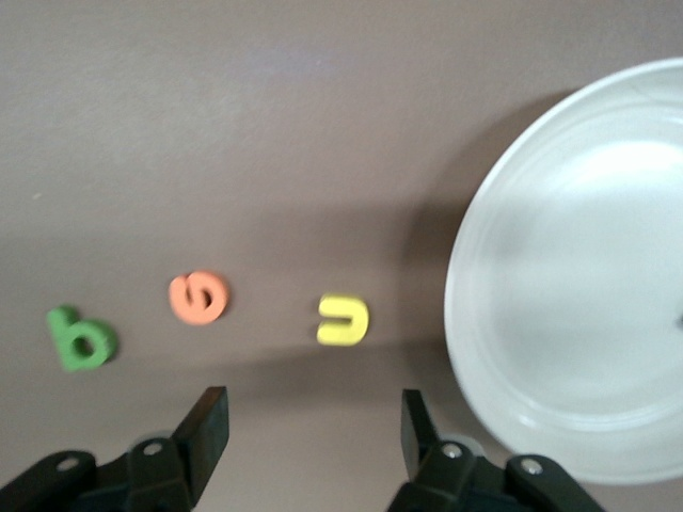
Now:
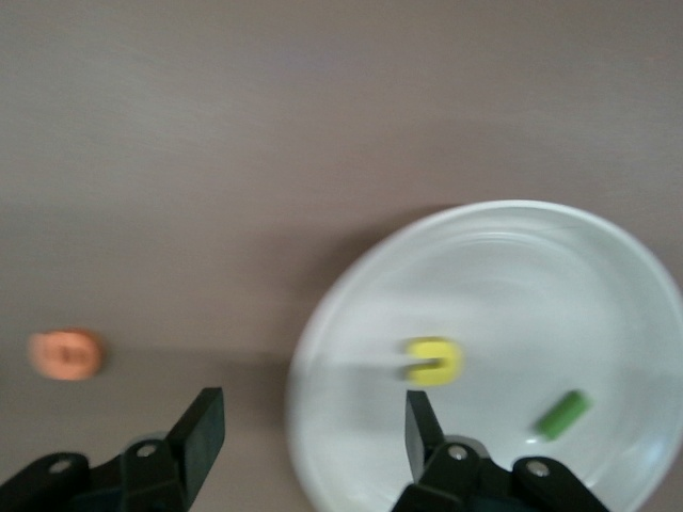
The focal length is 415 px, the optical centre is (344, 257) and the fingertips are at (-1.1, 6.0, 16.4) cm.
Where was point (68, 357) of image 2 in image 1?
[191, 298]
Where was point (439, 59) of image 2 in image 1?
out of view
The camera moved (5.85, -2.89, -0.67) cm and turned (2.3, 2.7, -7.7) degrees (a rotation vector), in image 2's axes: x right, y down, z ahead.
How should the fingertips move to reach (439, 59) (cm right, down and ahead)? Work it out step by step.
In image 1: out of view, so can't triangulate
Depth ≈ 19.2 cm
Right of the camera = (x − centre x) × depth / focal length = (439 − 344) × 19.2 / 415 = 4.4 cm
Down from the camera = (y − centre y) × depth / focal length = (59 − 257) × 19.2 / 415 = -9.2 cm
Offset = (right, down, depth) − fingertips = (4.4, -9.2, 19.2) − (-1.1, 6.0, 16.4) = (5.5, -15.2, 2.8) cm
Is that point where the fingertips would close? no
